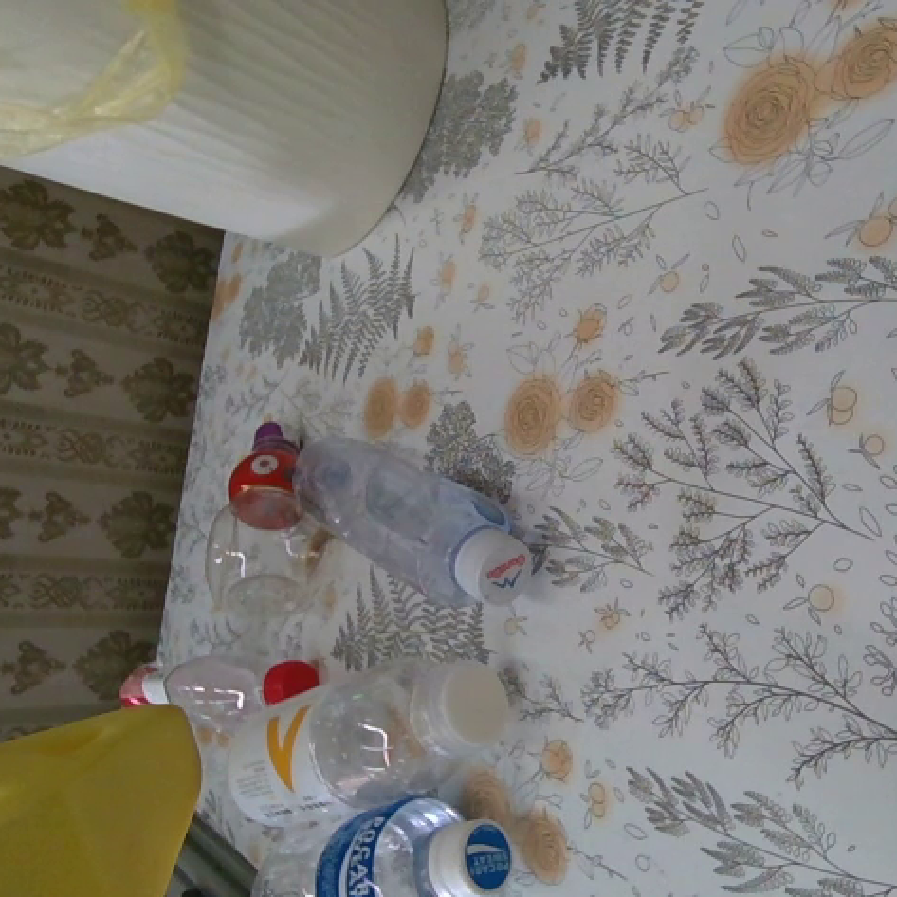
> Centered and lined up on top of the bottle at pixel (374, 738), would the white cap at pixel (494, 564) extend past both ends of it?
No.
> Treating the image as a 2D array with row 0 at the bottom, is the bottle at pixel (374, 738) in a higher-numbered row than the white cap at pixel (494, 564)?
No.
